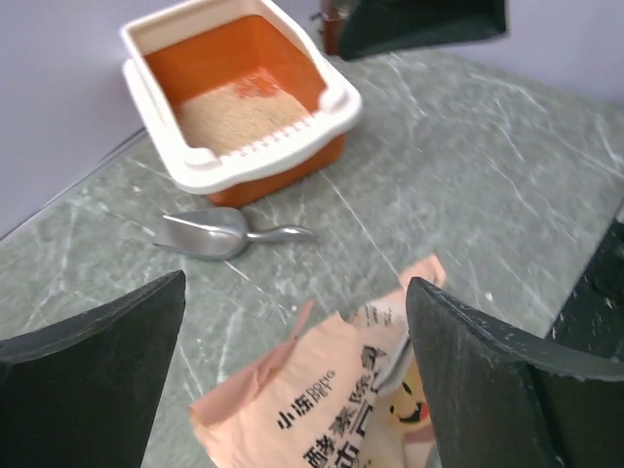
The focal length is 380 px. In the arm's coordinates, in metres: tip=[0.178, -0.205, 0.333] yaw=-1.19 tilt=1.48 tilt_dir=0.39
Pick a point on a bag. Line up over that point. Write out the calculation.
Bag: at (297, 409)
Going straight down, the gripper lands at: (329, 393)
Gap right in the image ≈ -0.025 m
Gap up in the image ≈ -0.013 m
Image right, in the arm's axes = (cos(yaw), sin(yaw)) = (cos(-1.19), sin(-1.19)) = (0.372, -0.928)
Image up, in the arm's axes = (-sin(yaw), cos(yaw)) = (0.928, 0.372)
Move = gap right × image right + gap up × image up = -0.025 × (0.372, -0.928) + (-0.013) × (0.928, 0.372) = (-0.021, 0.018) m
Goal = tip + move = (0.178, -0.205) + (-0.021, 0.018) = (0.157, -0.187) m
Length of the move = √((-0.021)² + 0.018²) = 0.028 m
Lined up already (within 0.02 m)? 0.028 ≥ 0.02, so no
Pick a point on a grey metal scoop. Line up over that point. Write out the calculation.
Grey metal scoop: at (211, 233)
Going straight down, the gripper lands at: (329, 393)
Gap right in the image ≈ -0.182 m
Gap up in the image ≈ 0.253 m
Image right, in the arm's axes = (cos(yaw), sin(yaw)) = (cos(-1.19), sin(-1.19)) = (0.372, -0.928)
Image up, in the arm's axes = (-sin(yaw), cos(yaw)) = (0.928, 0.372)
Move = gap right × image right + gap up × image up = -0.182 × (0.372, -0.928) + 0.253 × (0.928, 0.372) = (0.167, 0.263) m
Goal = tip + move = (0.178, -0.205) + (0.167, 0.263) = (0.345, 0.058) m
Length of the move = √(0.167² + 0.263²) = 0.312 m
Lined up already (within 0.02 m)? 0.312 ≥ 0.02, so no
